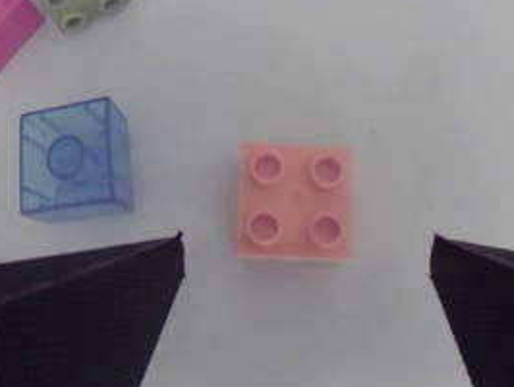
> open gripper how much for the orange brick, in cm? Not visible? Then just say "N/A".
approximately 3.0 centimeters
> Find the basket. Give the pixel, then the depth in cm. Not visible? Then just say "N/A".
N/A
